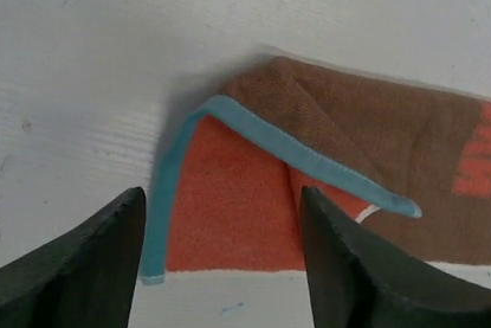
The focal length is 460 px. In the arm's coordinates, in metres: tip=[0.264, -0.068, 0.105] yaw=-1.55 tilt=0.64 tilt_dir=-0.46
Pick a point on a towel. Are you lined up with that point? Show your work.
Towel: at (466, 180)
Spot straight below the gripper: (167, 112)
Offset right in the image ~ 0.202 m
Offset up in the image ~ -0.064 m
Image right, in the arm's axes = (cos(yaw), sin(yaw)) = (cos(-1.55), sin(-1.55)) = (0.021, -1.000)
Image up, in the arm's axes = (-sin(yaw), cos(yaw)) = (1.000, 0.021)
Move = offset right * image right + offset up * image up = 0.202 * (0.021, -1.000) + (-0.064) * (1.000, 0.021) = (-0.060, -0.203) m
New position = tip + move = (0.264, -0.068) + (-0.060, -0.203) = (0.204, -0.271) m
Distance to move = sqrt((-0.060)**2 + (-0.203)**2) = 0.212 m
Lined up (within 0.02 m)? 0.212 >= 0.02, so no
